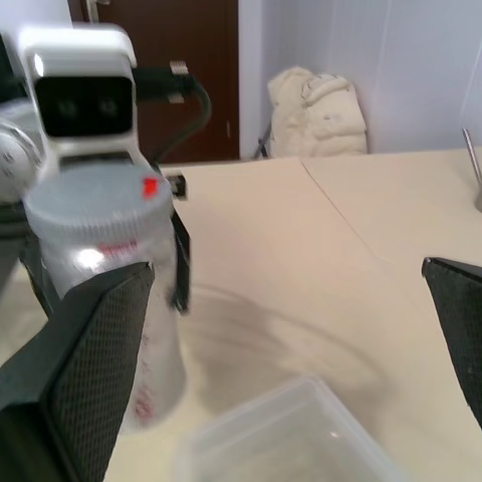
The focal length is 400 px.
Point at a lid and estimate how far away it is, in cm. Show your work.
Pixel: (83, 216)
Endpoints: (24, 203), (172, 203)
Size in the image = 172 - 24 = 148 px
True size ≈ 4.9 cm
Depth = focal length × true size / size in the image = 400 × 4.9 / 148 = 13.2 cm
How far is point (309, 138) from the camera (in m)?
1.076
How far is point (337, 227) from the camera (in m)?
0.514
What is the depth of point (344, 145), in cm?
105.3
